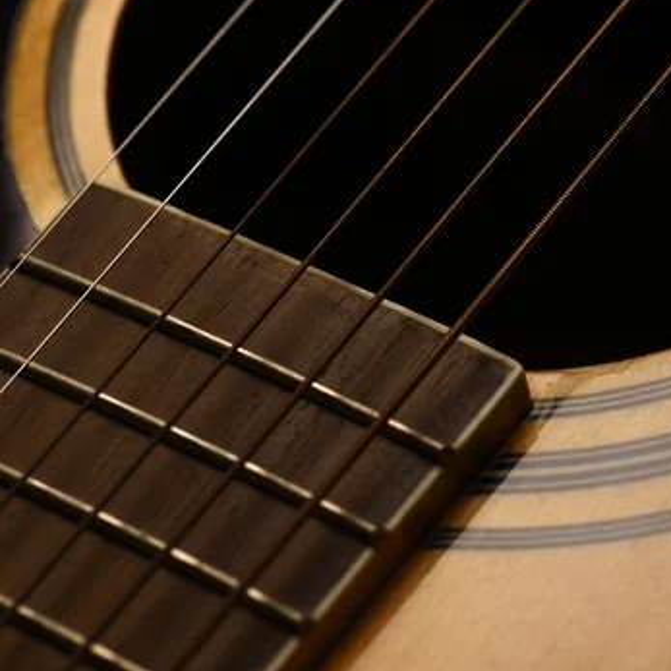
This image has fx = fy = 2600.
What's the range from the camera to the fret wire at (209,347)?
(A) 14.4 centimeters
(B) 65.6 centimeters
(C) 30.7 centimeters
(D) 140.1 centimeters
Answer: (C) 30.7 centimeters
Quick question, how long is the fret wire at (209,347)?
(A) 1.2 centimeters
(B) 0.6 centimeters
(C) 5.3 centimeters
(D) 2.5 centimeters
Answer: (C) 5.3 centimeters
